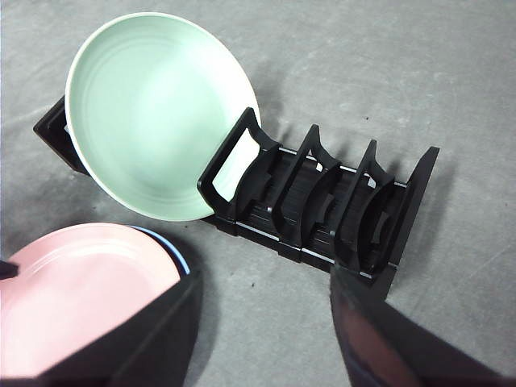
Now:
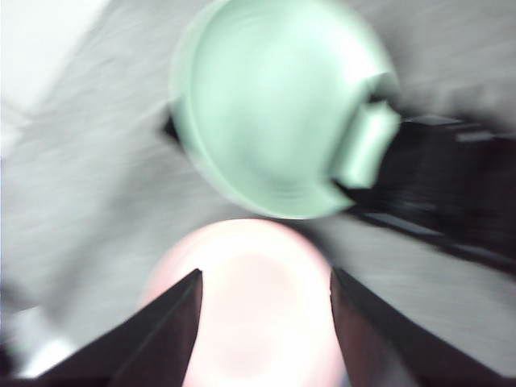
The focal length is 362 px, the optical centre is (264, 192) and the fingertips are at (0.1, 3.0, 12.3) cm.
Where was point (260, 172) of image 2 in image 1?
[139, 179]
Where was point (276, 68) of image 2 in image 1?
[163, 89]
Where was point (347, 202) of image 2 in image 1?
[210, 211]
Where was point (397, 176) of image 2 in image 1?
[253, 191]
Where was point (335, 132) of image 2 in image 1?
[215, 151]
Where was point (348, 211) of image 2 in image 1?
[207, 220]
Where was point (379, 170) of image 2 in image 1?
[239, 186]
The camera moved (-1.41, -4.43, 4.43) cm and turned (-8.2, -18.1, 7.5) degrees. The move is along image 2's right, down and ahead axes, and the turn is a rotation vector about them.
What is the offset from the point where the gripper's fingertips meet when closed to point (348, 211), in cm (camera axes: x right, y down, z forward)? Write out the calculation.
In image 1: (207, 220)
Lens distortion: small
With the camera's turn undone = (207, 220) rotated by (8.2, 18.1, -7.5) degrees = (323, 167)
Parallax in y = 167 - 211 = -44 px
Pixels from centre = 167 - 192 = -25 px
Depth = (focal length × move down - pixels from centre × move ahead) / parallax = (362 × (-4.43) - (-25) × 4.43) / (-44) = (-1603.66 - (-110.75)) / (-44) = -1492.91 / (-44) = 33.9 cm
Right of the camera = (x - centre x) × depth / focal length = (348 - 264) × 33.9 / 362 = 7.9 cm
Down from the camera = (y - centre y) × depth / focal length = (211 - 192) × 33.9 / 362 = 1.8 cm
Offset = (right, down, depth) - fingertips = (7.9, 1.8, 33.9) - (0.1, 3.0, 12.3) = (7.8, -1.2, 21.6) cm
Between the fingers? no
